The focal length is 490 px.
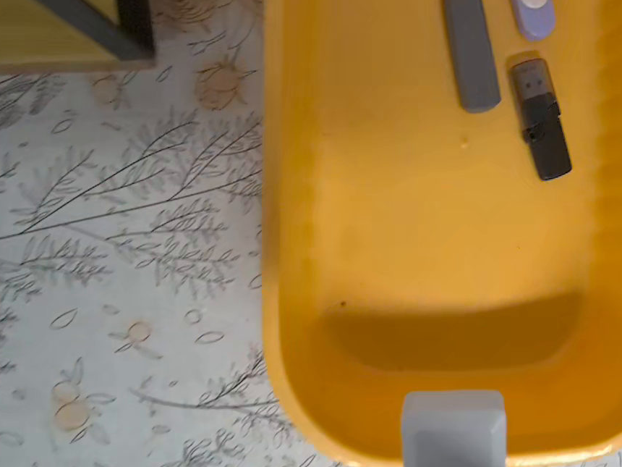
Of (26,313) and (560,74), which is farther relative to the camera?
(26,313)

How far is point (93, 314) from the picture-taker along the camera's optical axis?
0.784ft

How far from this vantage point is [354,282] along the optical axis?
22.7cm

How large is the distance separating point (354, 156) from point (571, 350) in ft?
0.453

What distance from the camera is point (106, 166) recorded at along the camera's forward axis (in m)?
0.236

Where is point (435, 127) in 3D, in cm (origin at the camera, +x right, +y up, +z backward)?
(5.9, 4.6, -22.2)

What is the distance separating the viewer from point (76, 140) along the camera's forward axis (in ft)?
0.777

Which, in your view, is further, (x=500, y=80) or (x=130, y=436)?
(x=130, y=436)

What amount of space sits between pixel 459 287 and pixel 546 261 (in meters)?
0.046

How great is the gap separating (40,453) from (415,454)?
21.2 centimetres

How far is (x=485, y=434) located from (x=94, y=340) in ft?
0.656

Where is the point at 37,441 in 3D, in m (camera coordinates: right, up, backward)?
(-0.108, -0.082, -0.242)

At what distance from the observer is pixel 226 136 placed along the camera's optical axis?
0.762ft

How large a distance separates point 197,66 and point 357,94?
6.8 centimetres

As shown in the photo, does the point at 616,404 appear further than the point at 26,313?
No

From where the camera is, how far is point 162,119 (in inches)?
9.21

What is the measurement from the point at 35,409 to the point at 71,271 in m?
0.056

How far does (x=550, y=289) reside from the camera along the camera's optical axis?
0.727ft

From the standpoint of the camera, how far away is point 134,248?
0.778 feet

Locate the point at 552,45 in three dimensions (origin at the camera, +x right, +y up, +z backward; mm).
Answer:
(116, 86, -216)

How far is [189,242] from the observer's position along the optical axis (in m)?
0.235
